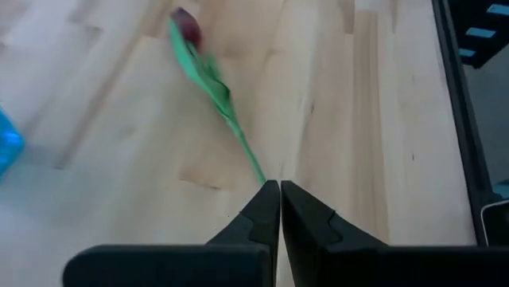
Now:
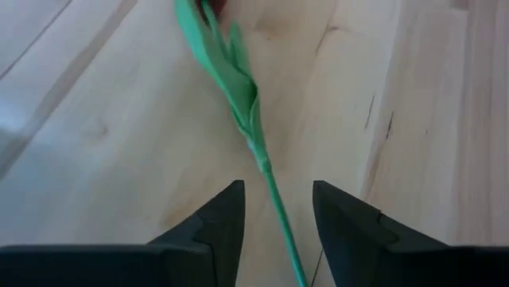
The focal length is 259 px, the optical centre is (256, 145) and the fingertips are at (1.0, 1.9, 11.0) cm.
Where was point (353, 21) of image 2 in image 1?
[284, 46]
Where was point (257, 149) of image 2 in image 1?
[233, 125]
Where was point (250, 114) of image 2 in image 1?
[227, 105]
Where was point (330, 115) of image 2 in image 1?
[276, 105]
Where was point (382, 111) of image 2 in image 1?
[308, 98]
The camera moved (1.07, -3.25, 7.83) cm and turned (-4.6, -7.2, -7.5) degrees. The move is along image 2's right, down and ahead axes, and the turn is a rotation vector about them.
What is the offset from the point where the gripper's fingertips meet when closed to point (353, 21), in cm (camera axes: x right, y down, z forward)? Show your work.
In image 1: (284, 46)
Lens distortion: small
Corrected for the turn = (284, 46) rotated by (4.6, 7.2, 7.5) degrees = (334, 26)
Disparity in x = 334 - 353 = -19 px
Pixels from centre = 334 - 256 = 78 px
Depth = (focal length × move right - pixels from centre × move ahead) / disparity = (259 × 1.07 - 78 × 7.83) / (-19) = (277.13 - 610.74) / (-19) = -333.61 / (-19) = 17.6 cm
Right of the camera ≈ 6.7 cm
Down from the camera ≈ -8.6 cm
From the fingertips = (right, down, depth) - fingertips = (6.7, -8.6, 17.6) - (1.0, 1.9, 11.0) = (5.7, -10.5, 6.6) cm
Is that point where the fingertips would close? no
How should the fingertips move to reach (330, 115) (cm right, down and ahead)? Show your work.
In image 1: (276, 105)
Lens distortion: small
Corrected for the turn = (276, 105) rotated by (4.6, 7.2, 7.5) degrees = (316, 88)
Disparity in y = 88 - 115 = -27 px
Pixels from centre = 88 - 145 = -57 px
Depth = (focal length × move down - pixels from centre × move ahead) / disparity = (259 × (-3.25) - (-57) × 7.83) / (-27) = (-841.75 - (-446.31)) / (-27) = -395.44 / (-27) = 14.6 cm
Right of the camera = (x - centre x) × depth / focal length = (330 - 256) × 14.6 / 259 = 4.2 cm
Down from the camera = (y - centre y) × depth / focal length = (115 - 145) × 14.6 / 259 = -1.7 cm
From the fingertips = (right, down, depth) - fingertips = (4.2, -1.7, 14.6) - (1.0, 1.9, 11.0) = (3.2, -3.6, 3.6) cm
Is that point where the fingertips would close? no
